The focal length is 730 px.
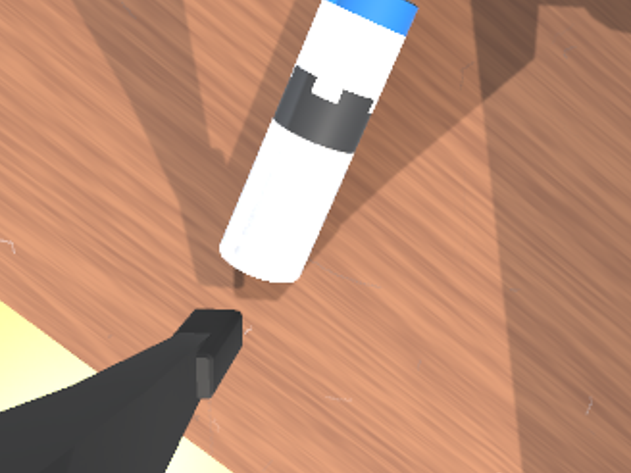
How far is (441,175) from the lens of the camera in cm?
12.6

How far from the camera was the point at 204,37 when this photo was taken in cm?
12.7

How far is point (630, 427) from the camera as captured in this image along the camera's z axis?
13.2 cm

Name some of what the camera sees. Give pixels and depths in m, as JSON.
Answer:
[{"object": "battery", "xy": [318, 125], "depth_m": 0.113}]

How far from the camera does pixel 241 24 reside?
0.409 feet

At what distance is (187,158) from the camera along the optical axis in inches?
5.23

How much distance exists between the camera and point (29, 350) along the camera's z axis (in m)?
0.151

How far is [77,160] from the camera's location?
5.37 inches

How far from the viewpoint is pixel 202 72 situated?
128 millimetres
